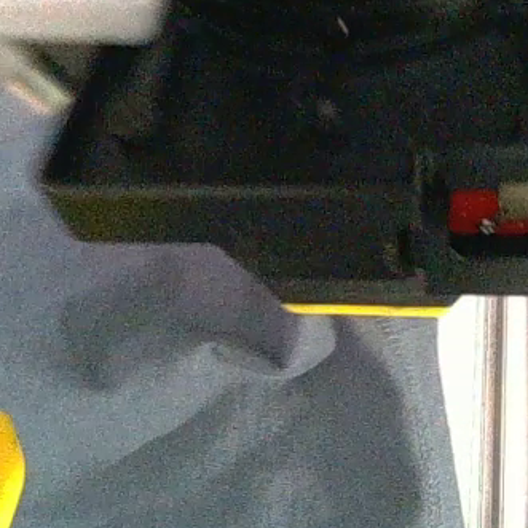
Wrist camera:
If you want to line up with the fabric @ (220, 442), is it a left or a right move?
It's left for the fabric @ (220, 442).

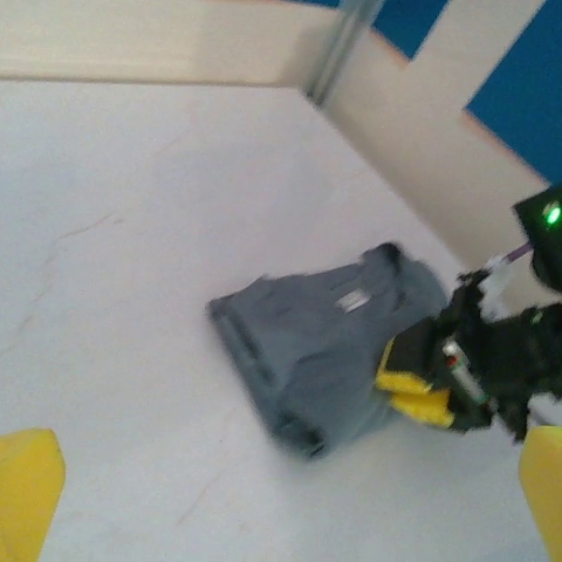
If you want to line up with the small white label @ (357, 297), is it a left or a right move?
It's right for the small white label @ (357, 297).

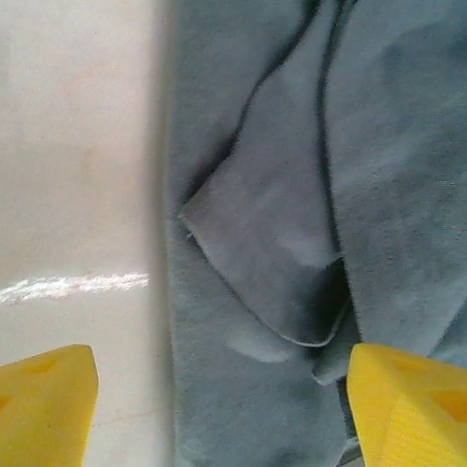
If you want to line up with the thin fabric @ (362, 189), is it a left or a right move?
It's right for the thin fabric @ (362, 189).

